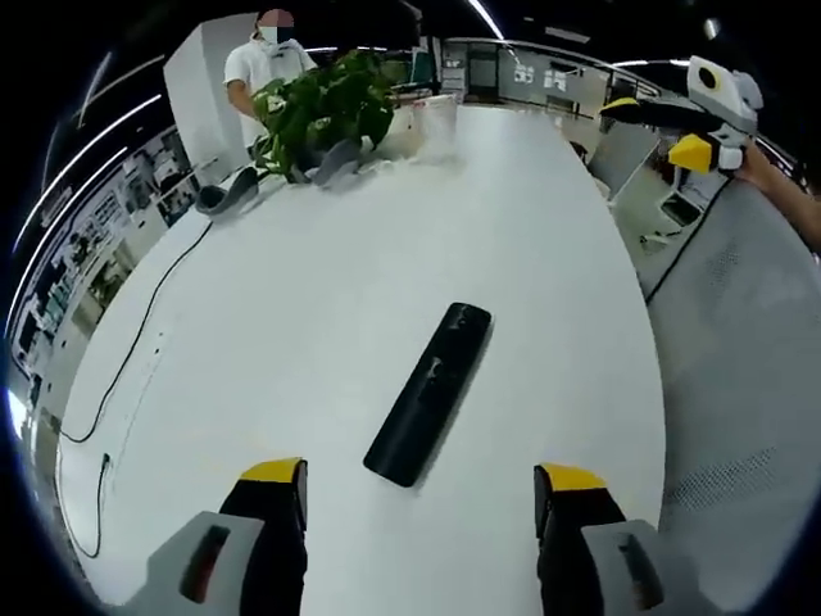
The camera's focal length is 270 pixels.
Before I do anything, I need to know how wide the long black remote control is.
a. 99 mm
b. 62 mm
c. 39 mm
c.
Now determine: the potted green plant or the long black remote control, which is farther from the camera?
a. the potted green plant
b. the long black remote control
a.
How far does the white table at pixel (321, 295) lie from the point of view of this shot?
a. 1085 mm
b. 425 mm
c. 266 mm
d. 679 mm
c.
